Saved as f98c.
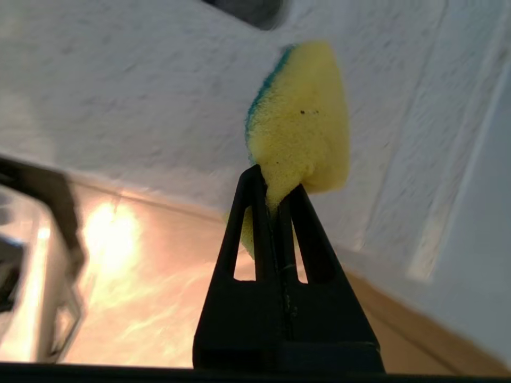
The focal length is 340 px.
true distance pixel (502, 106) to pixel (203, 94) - 162 mm
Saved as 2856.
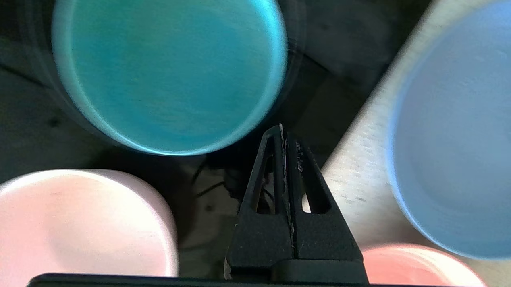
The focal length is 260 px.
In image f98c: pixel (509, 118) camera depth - 188 mm
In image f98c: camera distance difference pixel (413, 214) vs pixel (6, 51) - 60 mm
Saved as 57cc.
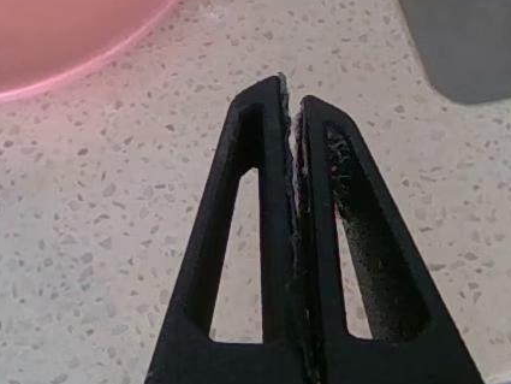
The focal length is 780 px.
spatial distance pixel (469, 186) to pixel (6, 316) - 170 mm
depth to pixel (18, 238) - 280 mm
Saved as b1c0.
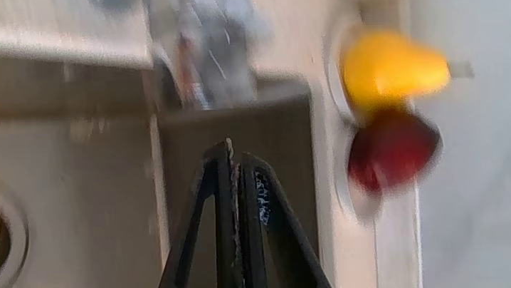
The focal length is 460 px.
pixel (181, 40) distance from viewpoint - 223 mm
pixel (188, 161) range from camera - 548 mm
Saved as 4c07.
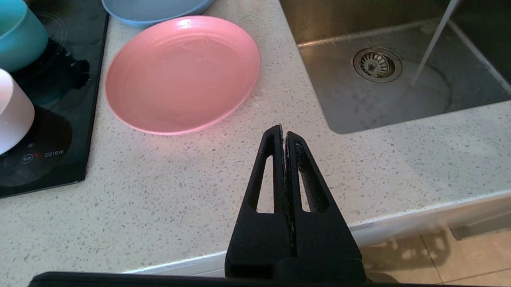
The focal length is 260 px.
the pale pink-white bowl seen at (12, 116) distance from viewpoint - 308 mm
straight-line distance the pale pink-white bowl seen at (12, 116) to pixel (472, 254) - 1270 mm
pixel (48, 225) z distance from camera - 273 mm
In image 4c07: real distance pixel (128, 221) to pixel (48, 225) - 88 mm
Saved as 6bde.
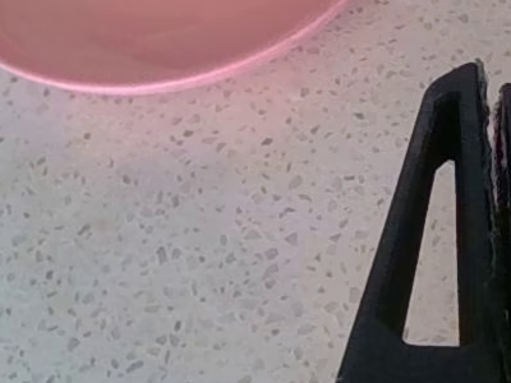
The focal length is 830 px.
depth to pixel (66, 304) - 296 mm
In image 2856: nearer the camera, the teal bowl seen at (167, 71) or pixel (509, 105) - the teal bowl seen at (167, 71)
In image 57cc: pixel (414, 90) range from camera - 301 mm
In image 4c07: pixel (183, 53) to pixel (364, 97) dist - 405 mm
